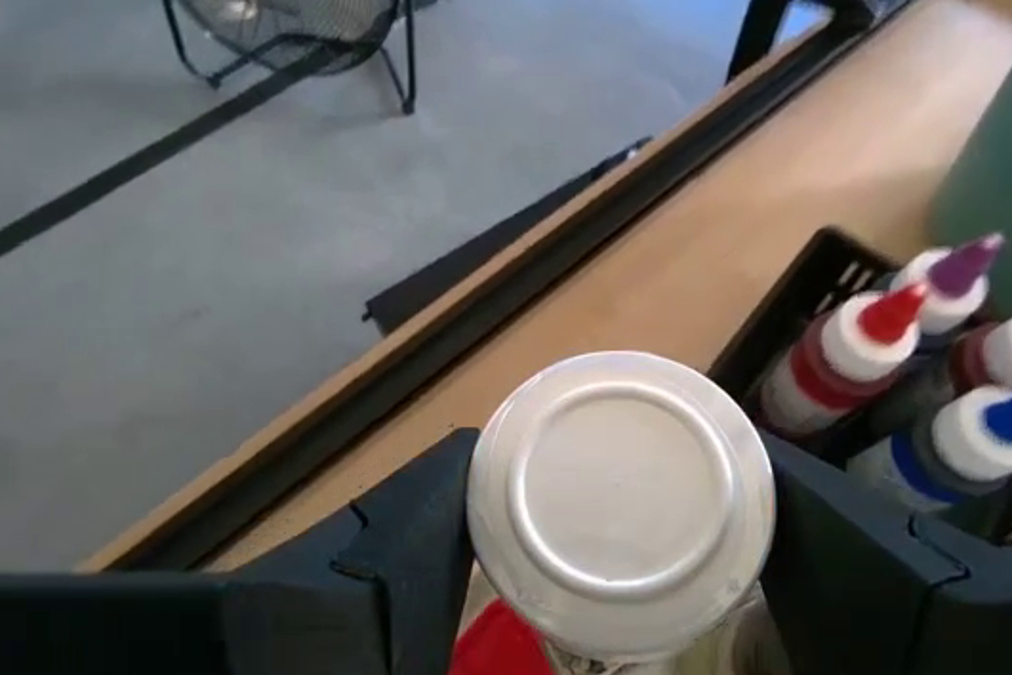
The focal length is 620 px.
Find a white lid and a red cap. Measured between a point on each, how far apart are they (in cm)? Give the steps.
White lid: at (624, 477), depth ≈ 8.7 cm
Red cap: at (885, 317), depth ≈ 20.1 cm
Gap across the image ≈ 10.3 cm
Depth gap = 20.1 − 8.7 = 11.4 cm
Total distance = √(gap across the image² + depth gap²) = √(10.3² + 11.4²) = 15.4 cm
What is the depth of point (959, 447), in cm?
19.7
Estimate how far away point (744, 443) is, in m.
0.090
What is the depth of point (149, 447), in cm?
111.6
